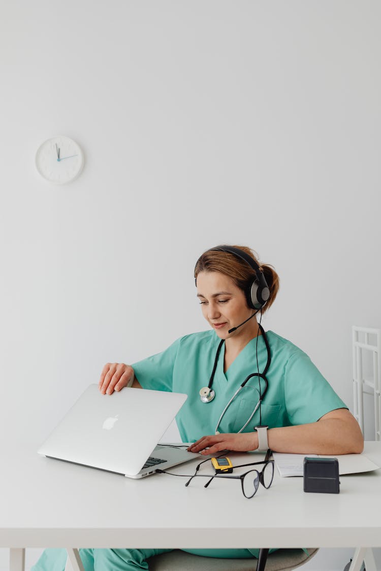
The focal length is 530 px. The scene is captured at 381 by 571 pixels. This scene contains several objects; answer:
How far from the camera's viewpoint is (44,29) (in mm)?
2256

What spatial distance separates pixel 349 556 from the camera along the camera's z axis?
2109mm

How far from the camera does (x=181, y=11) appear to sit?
2.24 meters

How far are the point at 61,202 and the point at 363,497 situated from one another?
5.82 ft

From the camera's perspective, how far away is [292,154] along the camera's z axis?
221cm

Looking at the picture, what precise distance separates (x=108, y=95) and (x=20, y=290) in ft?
3.00

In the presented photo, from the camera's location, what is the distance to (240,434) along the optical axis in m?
1.11

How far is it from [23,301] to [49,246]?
254 millimetres

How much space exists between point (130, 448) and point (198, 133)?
1.58m

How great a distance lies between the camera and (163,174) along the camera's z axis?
224 centimetres

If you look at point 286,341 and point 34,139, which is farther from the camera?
point 34,139

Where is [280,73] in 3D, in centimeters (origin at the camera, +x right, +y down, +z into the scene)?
(38, -89, 222)

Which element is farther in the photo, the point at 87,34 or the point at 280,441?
the point at 87,34

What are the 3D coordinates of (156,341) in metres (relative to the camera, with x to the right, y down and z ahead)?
(-0.14, 0.24, 2.23)

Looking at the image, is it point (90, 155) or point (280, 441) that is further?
point (90, 155)

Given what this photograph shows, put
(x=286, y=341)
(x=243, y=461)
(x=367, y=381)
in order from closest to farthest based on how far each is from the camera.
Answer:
(x=243, y=461), (x=286, y=341), (x=367, y=381)

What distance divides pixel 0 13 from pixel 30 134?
0.54 metres

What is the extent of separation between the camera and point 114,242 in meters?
2.24

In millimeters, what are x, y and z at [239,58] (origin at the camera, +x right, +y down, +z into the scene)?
(206, -966, 2240)

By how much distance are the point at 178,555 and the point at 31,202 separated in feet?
5.41

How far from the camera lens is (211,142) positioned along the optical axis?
2238 millimetres

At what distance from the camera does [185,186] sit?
2238mm

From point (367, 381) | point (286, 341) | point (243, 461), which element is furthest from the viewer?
point (367, 381)
